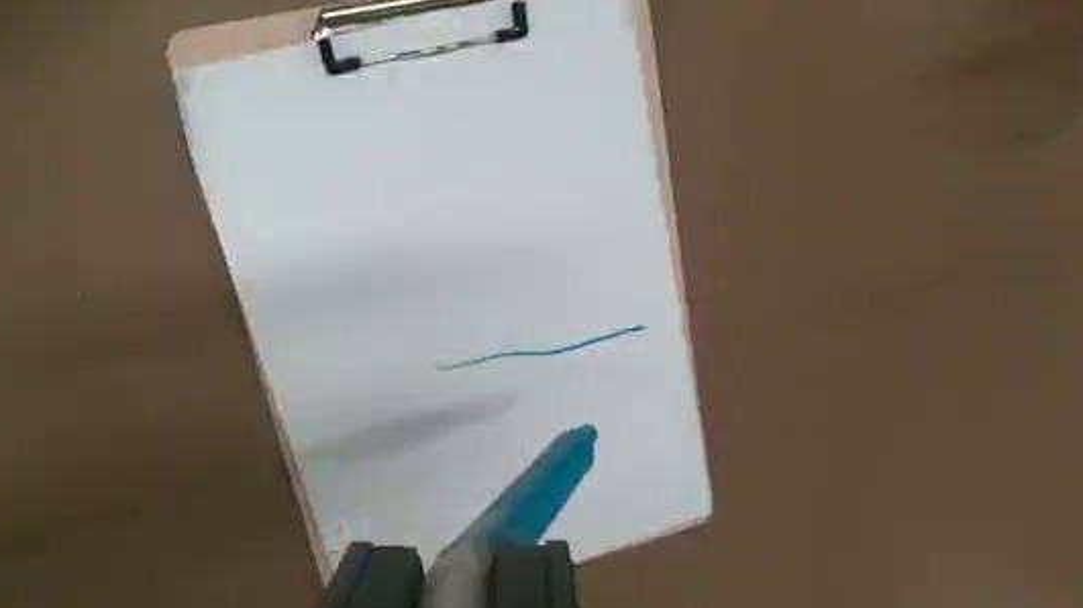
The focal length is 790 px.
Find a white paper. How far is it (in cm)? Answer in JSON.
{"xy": [421, 243], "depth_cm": 38.1}
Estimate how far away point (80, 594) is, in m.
0.383
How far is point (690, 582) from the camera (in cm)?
47.3
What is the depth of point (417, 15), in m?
0.354
